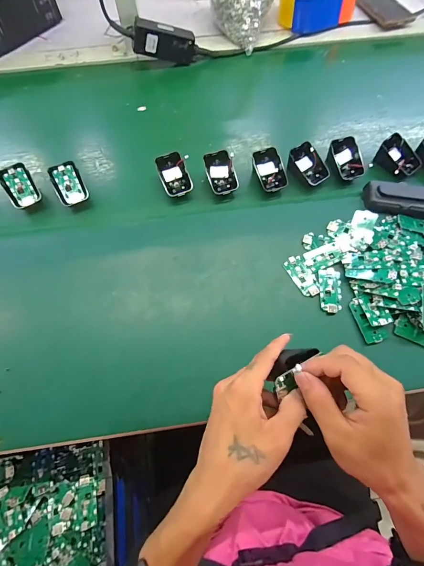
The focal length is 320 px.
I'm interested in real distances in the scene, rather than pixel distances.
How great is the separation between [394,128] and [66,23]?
0.733 metres

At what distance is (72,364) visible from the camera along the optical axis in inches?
16.49

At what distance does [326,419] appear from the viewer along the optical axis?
263 millimetres

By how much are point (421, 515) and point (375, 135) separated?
580 millimetres

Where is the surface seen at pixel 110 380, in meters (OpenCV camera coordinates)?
(-0.129, 0.123, 0.407)

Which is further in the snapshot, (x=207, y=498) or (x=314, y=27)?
(x=314, y=27)

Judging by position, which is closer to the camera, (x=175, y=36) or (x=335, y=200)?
(x=335, y=200)

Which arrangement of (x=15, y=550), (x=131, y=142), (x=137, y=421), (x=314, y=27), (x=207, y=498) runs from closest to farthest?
1. (x=207, y=498)
2. (x=137, y=421)
3. (x=15, y=550)
4. (x=131, y=142)
5. (x=314, y=27)

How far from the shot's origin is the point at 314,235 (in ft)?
1.597

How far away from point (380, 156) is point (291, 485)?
0.614m

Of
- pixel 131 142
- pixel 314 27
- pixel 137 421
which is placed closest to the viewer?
pixel 137 421

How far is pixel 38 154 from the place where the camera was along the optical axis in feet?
1.844

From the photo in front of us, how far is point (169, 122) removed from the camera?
590 mm

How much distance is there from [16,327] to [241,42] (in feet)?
2.262

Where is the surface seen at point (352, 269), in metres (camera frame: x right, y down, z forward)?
(0.201, -0.019, 0.460)

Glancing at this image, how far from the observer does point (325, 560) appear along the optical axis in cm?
35.0

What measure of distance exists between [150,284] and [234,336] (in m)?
0.139

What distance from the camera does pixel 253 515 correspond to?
1.459 feet

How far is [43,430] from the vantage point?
389 millimetres

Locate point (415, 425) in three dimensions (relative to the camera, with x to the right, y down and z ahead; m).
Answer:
(0.617, 0.432, 0.971)

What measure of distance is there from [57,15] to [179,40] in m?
0.319

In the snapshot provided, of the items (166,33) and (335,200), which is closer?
(335,200)

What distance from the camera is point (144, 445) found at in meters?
0.637
